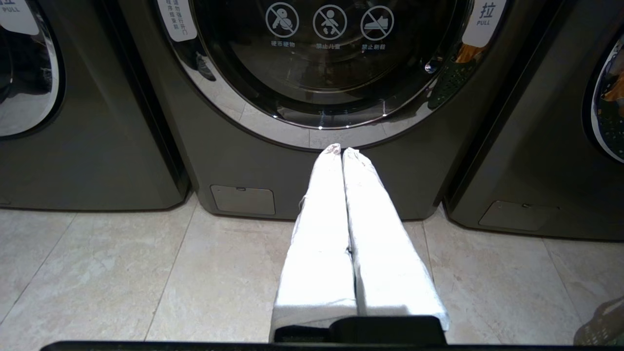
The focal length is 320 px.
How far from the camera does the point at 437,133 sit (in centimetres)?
66.4

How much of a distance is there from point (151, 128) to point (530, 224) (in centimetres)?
98.3

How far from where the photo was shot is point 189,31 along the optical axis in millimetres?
502

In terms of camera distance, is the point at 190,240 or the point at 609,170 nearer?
the point at 609,170

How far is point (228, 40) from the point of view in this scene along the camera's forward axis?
52.9 centimetres

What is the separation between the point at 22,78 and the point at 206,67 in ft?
1.15

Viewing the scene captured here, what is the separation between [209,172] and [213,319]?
34.4 centimetres

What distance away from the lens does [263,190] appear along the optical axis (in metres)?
0.81

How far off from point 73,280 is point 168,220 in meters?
0.26

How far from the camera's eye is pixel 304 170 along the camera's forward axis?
29.27 inches

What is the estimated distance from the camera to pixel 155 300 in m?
0.77

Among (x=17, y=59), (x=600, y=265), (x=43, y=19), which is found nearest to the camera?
(x=43, y=19)

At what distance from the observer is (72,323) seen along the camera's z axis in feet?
2.39

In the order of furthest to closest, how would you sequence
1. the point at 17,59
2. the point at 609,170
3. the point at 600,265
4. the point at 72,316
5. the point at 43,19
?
the point at 600,265, the point at 72,316, the point at 609,170, the point at 17,59, the point at 43,19

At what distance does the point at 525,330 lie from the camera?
2.411 feet

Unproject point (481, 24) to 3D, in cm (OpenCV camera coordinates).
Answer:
(26.0, -23.7, 49.2)

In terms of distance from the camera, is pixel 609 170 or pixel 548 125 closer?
pixel 548 125

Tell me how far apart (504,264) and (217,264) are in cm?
75.6

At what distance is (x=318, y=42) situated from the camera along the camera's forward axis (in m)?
0.52

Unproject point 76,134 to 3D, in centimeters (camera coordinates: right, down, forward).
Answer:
(-51.4, -9.4, 69.1)

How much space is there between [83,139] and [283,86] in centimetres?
47.7

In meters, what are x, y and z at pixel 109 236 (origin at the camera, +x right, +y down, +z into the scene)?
(-0.559, 0.162, 0.876)

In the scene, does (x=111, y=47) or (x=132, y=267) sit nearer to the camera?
(x=111, y=47)
